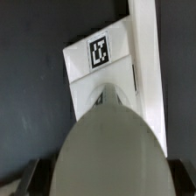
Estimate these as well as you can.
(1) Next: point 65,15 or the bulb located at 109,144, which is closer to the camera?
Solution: the bulb located at 109,144
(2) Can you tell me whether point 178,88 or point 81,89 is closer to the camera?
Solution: point 81,89
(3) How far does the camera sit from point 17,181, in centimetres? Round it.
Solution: 21 centimetres
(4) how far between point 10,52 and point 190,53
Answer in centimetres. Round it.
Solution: 24 centimetres
